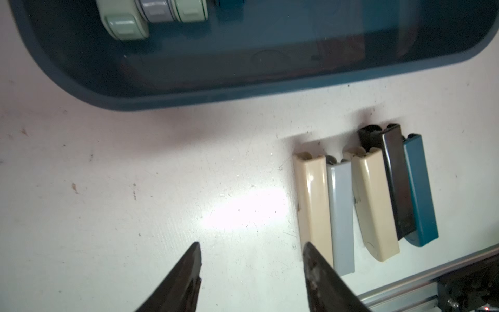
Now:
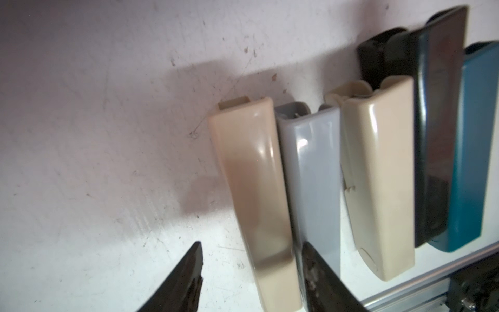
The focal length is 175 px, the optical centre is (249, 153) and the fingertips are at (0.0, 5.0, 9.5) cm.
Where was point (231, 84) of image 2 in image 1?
[299, 146]
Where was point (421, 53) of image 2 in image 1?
[384, 141]
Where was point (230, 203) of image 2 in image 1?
[293, 207]
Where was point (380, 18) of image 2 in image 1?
[368, 118]
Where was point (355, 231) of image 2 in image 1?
[363, 231]
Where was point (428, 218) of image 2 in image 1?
[402, 220]
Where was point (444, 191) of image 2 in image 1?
[408, 206]
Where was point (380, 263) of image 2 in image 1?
[378, 251]
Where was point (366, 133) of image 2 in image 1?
[364, 174]
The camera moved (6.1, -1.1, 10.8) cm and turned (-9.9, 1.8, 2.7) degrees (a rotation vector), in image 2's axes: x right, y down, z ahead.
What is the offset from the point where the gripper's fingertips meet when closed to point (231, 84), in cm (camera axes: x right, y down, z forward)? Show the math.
In image 1: (299, 146)
Lens distortion: small
Corrected for the turn = (299, 146) rotated by (9.9, -1.8, -2.7) degrees = (293, 113)
Shift in x = 293 − 231 = 62 px
Pixels from centre = 293 − 249 = 44 px
Depth = (focal length × move right − pixels from centre × move ahead) / shift = (175 × 6.1 − 44 × 10.8) / 62 = (1067.5 − 475.2) / 62 = 592.3 / 62 = 9.6 cm
Right of the camera ≈ -1.0 cm
Down from the camera ≈ -3.6 cm
Offset = (right, down, depth) − fingertips = (-1.0, -3.6, 9.6) − (0.0, 5.0, 9.5) = (-1.0, -8.6, 0.1) cm
Between the fingers? no
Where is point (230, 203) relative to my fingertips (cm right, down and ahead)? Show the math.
In image 1: (293, 207)
Lens distortion: small
Corrected for the turn = (293, 207) rotated by (9.9, -1.8, -2.7) degrees = (287, 173)
Shift in x = 287 − 230 = 57 px
Pixels from centre = 287 − 249 = 38 px
Depth = (focal length × move right − pixels from centre × move ahead) / shift = (175 × 6.1 − 38 × 10.8) / 57 = (1067.5 − 410.4) / 57 = 657.1 / 57 = 11.5 cm
Right of the camera ≈ -1.3 cm
Down from the camera ≈ 3.1 cm
Offset = (right, down, depth) − fingertips = (-1.3, 3.1, 11.5) − (0.0, 5.0, 9.5) = (-1.3, -1.9, 2.0) cm
Between the fingers? no
